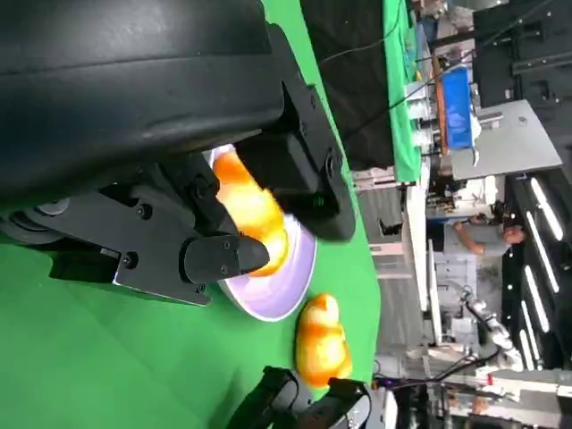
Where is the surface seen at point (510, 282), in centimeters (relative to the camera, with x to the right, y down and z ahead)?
(308.7, 94.6, 489.8)

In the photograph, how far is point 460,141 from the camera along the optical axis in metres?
1.105

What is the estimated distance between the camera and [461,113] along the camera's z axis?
41.59 inches

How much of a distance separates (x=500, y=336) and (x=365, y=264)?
1851 mm

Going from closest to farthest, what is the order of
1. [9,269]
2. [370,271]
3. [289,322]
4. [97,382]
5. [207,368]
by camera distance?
1. [9,269]
2. [97,382]
3. [207,368]
4. [289,322]
5. [370,271]

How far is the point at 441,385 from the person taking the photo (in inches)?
99.32

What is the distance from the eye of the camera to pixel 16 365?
0.139 m

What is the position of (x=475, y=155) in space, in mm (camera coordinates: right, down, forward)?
(610, -202, 1160)

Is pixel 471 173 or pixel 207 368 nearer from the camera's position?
pixel 207 368

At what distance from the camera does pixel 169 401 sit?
21.0 centimetres

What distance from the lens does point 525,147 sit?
1.324 m

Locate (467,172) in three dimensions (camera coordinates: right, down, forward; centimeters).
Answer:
(66.7, -16.6, 132.2)

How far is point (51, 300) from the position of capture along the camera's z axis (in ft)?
0.505

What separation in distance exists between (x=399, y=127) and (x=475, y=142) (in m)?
0.608

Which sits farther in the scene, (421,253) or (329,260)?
(421,253)

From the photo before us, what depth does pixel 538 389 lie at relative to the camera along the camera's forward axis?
211.2 cm

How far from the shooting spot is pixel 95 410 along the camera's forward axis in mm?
167

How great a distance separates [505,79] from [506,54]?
0.156 m

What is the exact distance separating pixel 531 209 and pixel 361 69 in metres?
4.880

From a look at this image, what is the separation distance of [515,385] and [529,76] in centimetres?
187.9

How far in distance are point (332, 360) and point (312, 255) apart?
0.364 ft

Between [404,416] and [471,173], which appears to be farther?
[404,416]

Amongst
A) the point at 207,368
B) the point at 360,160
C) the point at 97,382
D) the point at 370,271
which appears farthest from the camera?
the point at 360,160
